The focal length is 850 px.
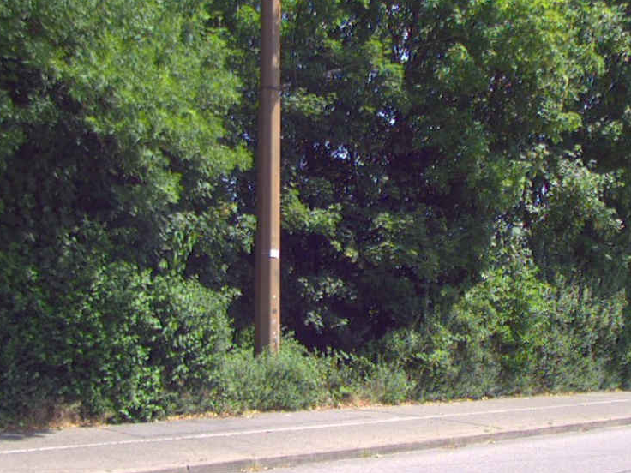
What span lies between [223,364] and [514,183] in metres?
8.80

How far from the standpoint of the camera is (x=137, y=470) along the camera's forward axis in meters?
8.97

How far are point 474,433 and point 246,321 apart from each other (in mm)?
7046

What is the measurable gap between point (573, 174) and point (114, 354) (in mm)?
13772

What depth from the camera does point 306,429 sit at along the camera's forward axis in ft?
41.0

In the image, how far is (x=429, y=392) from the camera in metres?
18.2

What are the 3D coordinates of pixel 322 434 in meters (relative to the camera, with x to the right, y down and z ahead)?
(0.10, 2.77, 12.20)

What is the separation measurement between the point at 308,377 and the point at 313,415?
1.60m

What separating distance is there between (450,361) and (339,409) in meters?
3.84

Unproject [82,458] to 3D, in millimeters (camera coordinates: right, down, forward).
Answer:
(-2636, 2407, 9288)

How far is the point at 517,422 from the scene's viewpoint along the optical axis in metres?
14.8

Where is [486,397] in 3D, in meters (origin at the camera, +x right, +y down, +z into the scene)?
(3.79, 3.48, 19.11)

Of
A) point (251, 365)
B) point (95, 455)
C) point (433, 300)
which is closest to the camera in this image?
point (95, 455)

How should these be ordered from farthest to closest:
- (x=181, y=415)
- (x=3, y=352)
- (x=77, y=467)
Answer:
(x=181, y=415) → (x=3, y=352) → (x=77, y=467)

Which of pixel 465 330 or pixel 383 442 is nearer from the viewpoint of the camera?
pixel 383 442

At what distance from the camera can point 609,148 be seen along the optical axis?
27103mm

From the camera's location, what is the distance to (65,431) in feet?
37.0

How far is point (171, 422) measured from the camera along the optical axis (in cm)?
1271

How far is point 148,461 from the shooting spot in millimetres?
9444

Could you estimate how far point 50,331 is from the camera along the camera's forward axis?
1215cm

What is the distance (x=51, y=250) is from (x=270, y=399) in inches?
196

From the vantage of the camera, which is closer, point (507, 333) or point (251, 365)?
point (251, 365)

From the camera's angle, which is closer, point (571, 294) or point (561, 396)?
point (561, 396)
